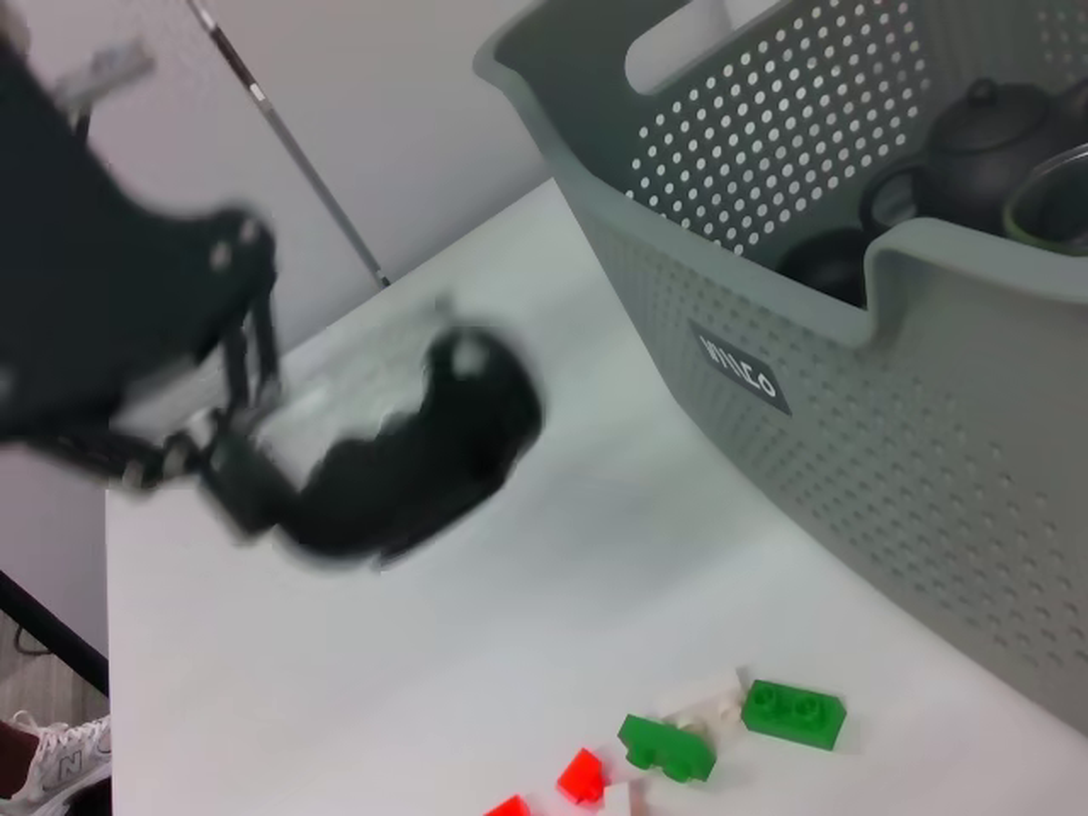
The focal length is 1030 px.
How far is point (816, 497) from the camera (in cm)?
35.9
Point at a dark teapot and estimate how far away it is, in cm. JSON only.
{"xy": [988, 143], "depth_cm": 46.9}
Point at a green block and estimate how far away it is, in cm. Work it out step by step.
Pixel: (784, 713)
Opposite edges: (744, 702), (840, 726)
Span in the image = √((840 - 744)² + (726 - 702)²) = 99 px
Actual span ≈ 3.3 cm
Distance = focal length · actual span / span in the image = 1030 · 3.3 / 99 = 34.3 cm
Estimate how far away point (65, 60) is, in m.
0.655
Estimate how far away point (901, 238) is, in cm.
19.8
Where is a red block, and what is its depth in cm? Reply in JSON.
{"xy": [583, 782], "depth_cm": 36.4}
